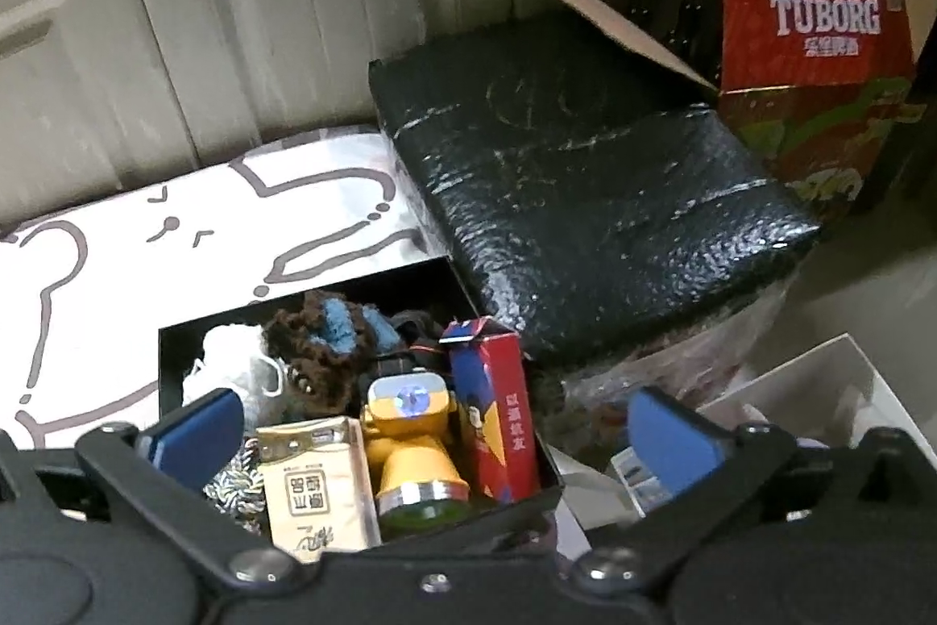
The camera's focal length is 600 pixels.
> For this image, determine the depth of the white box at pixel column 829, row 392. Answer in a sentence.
The camera is separated from the white box at pixel column 829, row 392 by 44.9 centimetres.
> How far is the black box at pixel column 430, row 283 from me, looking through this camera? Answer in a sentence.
In this image, the depth of the black box at pixel column 430, row 283 is roughly 40.0 centimetres.
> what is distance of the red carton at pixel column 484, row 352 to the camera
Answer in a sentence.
In camera coordinates, the red carton at pixel column 484, row 352 has a depth of 29.2 centimetres.
